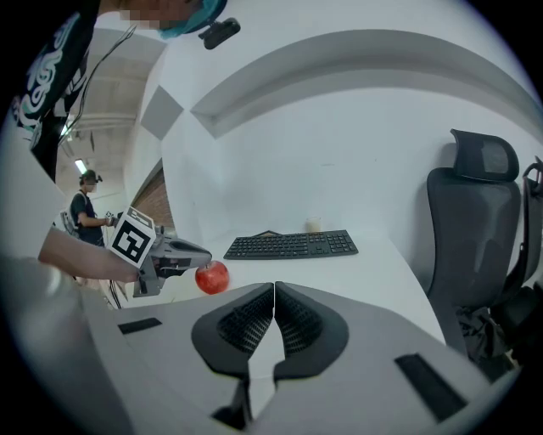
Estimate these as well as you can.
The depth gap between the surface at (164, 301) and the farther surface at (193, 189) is 12.3 inches.
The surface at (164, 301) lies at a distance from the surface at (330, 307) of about 17.5 inches.
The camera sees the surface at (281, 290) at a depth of 3.6 inches.
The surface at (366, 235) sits 17.2 inches from the camera.
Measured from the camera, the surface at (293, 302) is 3.1 inches away.
